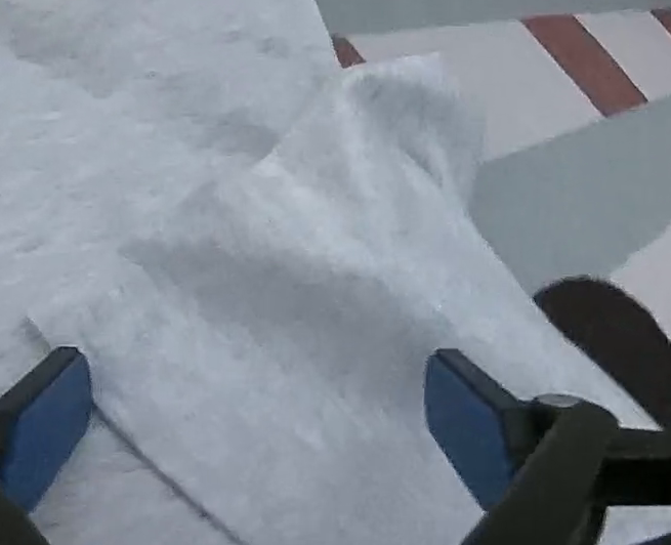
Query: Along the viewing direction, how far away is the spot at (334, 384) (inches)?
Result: 6.8 in.
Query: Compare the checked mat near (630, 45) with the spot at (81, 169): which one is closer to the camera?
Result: The spot at (81, 169).
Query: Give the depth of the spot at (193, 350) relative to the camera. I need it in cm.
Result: 16.2 cm.
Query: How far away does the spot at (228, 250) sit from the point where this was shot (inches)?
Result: 6.7 in.
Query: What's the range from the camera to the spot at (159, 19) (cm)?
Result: 21.6 cm.
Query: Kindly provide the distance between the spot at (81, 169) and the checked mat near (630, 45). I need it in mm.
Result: 363 mm.
